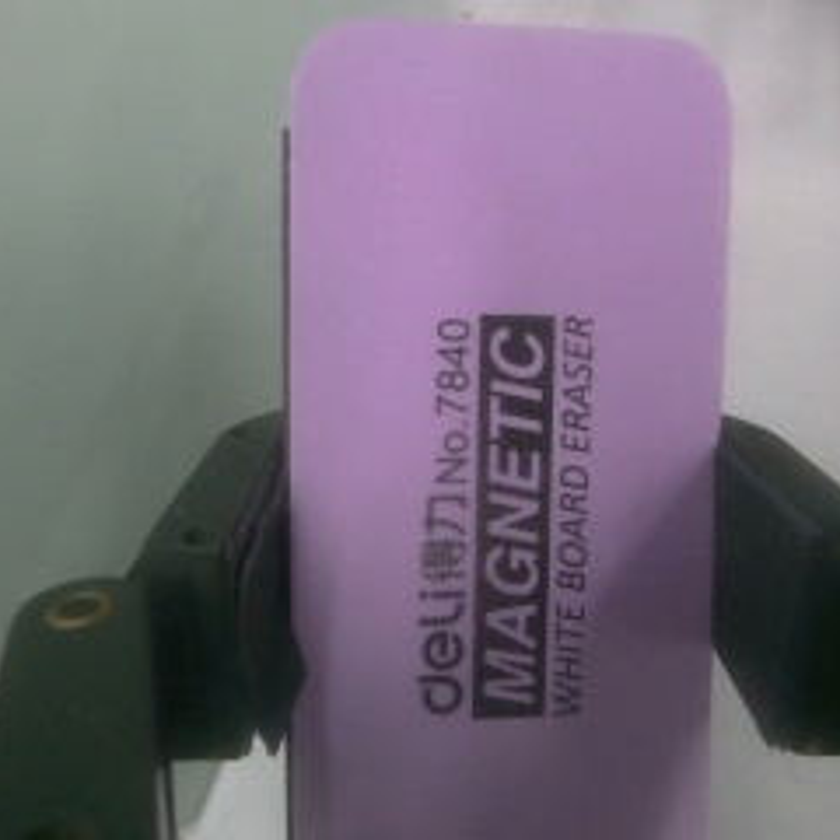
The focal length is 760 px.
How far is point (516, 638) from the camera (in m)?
0.084
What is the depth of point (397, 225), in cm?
8.2
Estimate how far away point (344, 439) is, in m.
0.083
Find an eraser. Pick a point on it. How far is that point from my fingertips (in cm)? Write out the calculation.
Where the fingertips would meet: at (481, 470), depth ≈ 11.4 cm
Eraser: at (512, 152), depth ≈ 8.3 cm
Ahead = object depth − fingertip depth = 8.3 − 11.4 = -3.1 cm
Right of the fingertips ≈ 0.1 cm
Down from the fingertips ≈ -3.7 cm
Distance = √(ahead² + right² + down²) = √((-3.1)² + 0.1² + (-3.7)²) = 4.8 cm
